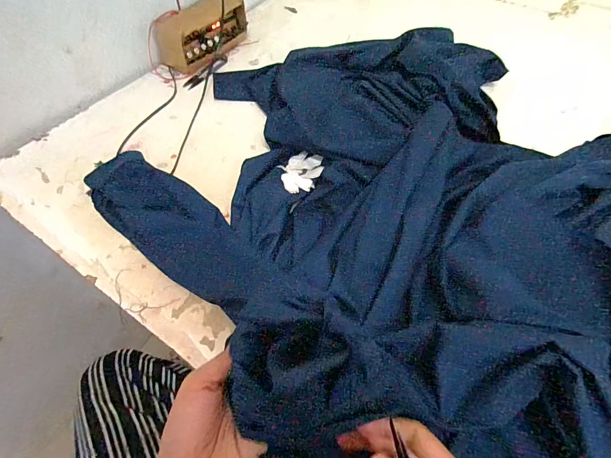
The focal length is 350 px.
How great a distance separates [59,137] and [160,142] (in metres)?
0.159

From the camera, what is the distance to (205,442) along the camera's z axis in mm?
251

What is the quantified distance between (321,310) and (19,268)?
0.698 meters

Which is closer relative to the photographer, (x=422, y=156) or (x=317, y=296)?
(x=317, y=296)

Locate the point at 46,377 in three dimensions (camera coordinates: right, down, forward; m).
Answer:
(-0.658, 0.377, 0.886)

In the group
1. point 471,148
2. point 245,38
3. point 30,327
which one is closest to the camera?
point 471,148

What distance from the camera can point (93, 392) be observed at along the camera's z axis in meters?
0.516

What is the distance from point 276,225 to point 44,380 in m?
0.852

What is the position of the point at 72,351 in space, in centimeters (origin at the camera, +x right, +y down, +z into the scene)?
(-62.3, 32.8, 93.2)

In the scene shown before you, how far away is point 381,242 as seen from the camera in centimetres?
40.7

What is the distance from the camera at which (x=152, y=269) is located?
430mm

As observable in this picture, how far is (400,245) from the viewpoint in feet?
1.306

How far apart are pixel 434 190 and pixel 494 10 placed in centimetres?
64.2

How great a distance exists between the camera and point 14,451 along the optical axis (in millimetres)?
873

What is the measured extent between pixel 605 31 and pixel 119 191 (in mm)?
1001

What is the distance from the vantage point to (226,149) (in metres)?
0.553

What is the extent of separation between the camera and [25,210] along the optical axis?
1.548 ft

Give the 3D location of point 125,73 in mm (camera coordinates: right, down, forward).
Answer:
(-332, -287, 628)

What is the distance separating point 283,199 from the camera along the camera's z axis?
46.8 centimetres

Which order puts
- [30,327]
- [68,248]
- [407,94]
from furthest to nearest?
1. [30,327]
2. [407,94]
3. [68,248]

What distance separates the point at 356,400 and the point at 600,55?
2.753ft

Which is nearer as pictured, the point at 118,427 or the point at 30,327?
the point at 118,427

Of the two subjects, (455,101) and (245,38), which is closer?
(455,101)
